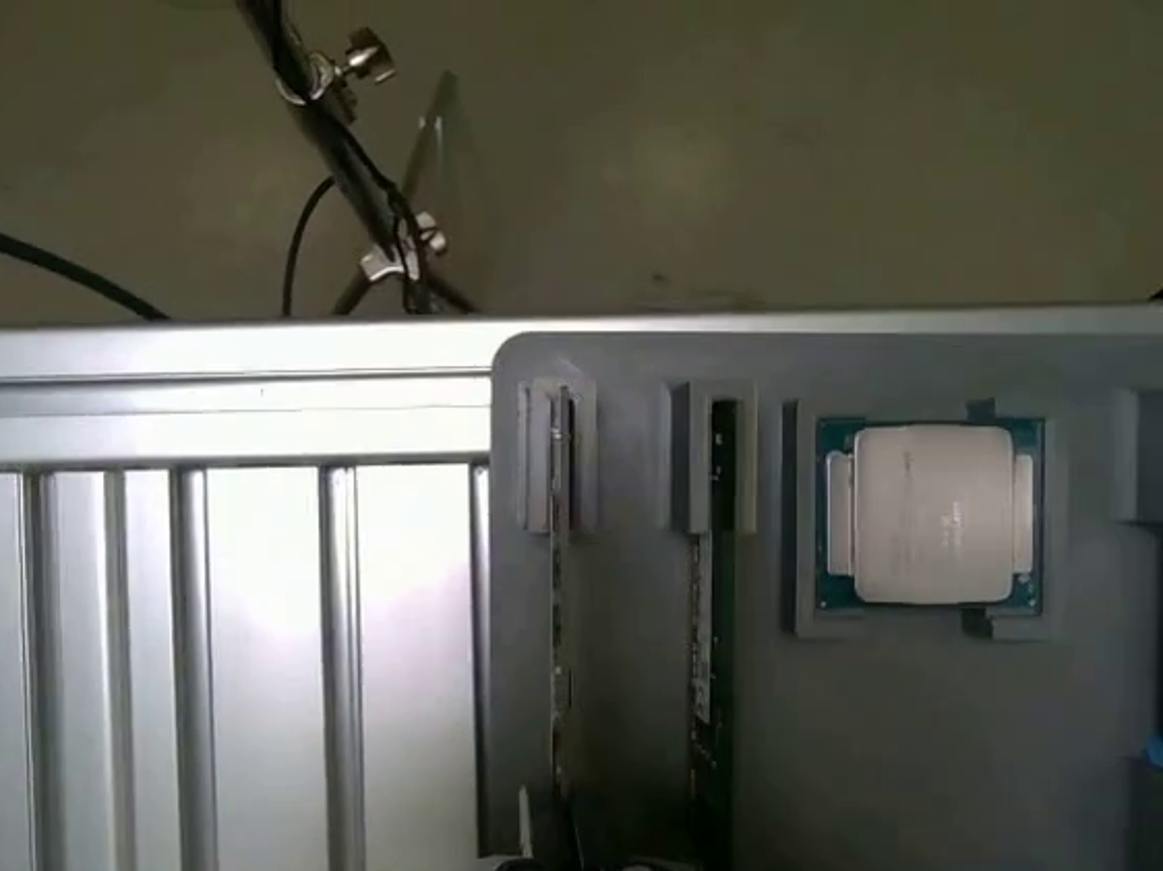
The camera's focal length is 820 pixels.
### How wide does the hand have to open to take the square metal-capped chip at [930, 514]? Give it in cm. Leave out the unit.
5.2

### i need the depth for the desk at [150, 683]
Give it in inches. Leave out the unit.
8.5

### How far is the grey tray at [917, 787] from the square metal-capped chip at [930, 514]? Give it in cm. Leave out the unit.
7.1

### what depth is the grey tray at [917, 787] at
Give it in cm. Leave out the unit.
20.5

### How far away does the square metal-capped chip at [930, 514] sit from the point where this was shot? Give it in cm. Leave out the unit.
19.0

